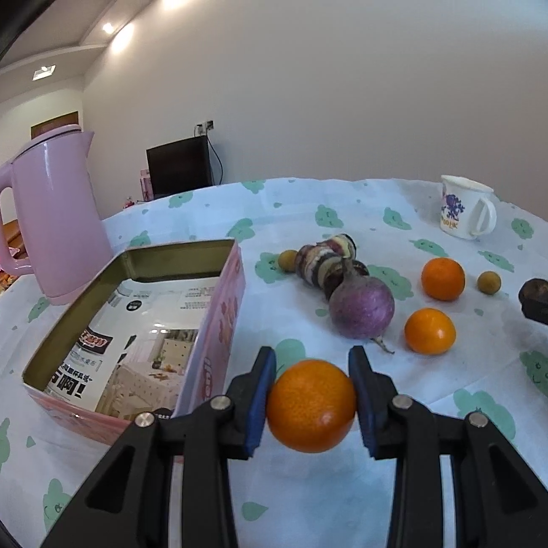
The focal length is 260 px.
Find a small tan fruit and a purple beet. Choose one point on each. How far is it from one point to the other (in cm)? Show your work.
Small tan fruit: pixel (488, 282), depth ≈ 23.9 cm
Purple beet: pixel (362, 303), depth ≈ 17.3 cm
Difference in the image plane ≈ 16.3 cm
Depth difference = 23.9 − 17.3 = 6.6 cm
Distance = √(difference in the image plane² + depth difference²) = √(16.3² + 6.6²) = 17.6 cm
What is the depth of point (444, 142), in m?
1.02
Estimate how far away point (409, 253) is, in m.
0.32
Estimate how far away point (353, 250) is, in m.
0.28
